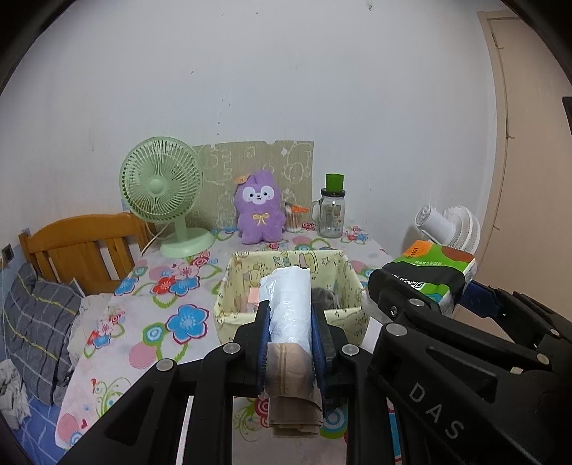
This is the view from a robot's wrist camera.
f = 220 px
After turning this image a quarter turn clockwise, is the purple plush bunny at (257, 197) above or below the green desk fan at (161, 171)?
below
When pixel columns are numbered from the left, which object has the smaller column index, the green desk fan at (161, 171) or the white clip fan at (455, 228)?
the green desk fan
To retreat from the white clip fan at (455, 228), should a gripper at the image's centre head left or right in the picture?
left
